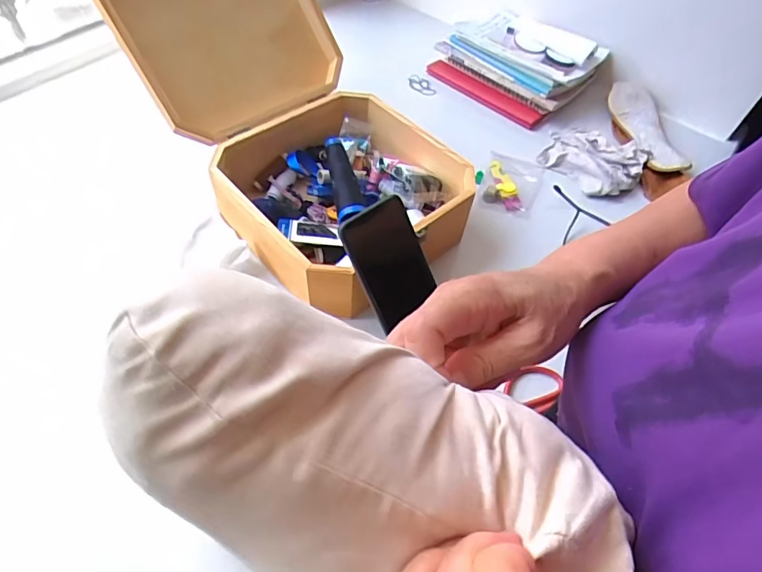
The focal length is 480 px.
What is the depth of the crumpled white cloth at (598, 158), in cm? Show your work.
Endpoints: (540, 152), (639, 182)
Real size ≈ 15.2 cm
Size in the image = √((639 − 540)² + (182 − 152)²) = 103 px
Depth = focal length × real size ÷ size in the image = 480 × 15.2 ÷ 103 = 70.8 cm
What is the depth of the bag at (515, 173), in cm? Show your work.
Endpoints: (485, 170), (540, 188)
Real size ≈ 8.1 cm
Size in the image = √((540 − 485)² + (188 − 170)²) = 58 px
Depth = focal length × real size ÷ size in the image = 480 × 8.1 ÷ 58 = 67.0 cm
